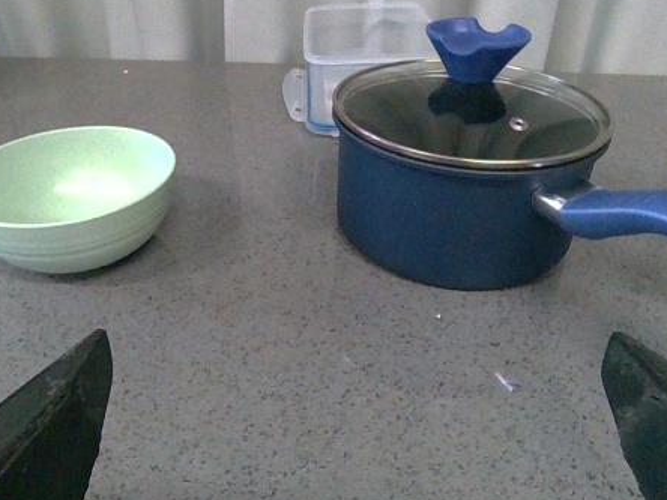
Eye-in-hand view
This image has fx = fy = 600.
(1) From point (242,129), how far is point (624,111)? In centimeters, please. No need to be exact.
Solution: 39 cm
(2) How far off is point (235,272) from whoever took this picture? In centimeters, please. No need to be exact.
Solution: 37 cm
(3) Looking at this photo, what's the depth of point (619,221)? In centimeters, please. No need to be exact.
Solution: 29 cm
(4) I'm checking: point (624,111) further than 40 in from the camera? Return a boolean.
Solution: false
